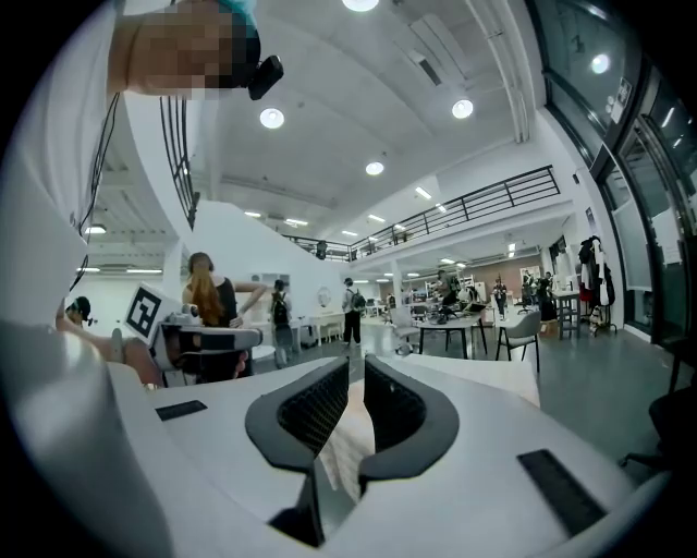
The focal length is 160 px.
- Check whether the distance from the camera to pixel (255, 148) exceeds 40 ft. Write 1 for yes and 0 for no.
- 0
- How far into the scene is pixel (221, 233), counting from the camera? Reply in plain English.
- It's about 10.6 ft away.
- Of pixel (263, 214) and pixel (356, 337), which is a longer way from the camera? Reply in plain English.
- Pixel (263, 214) is farther.
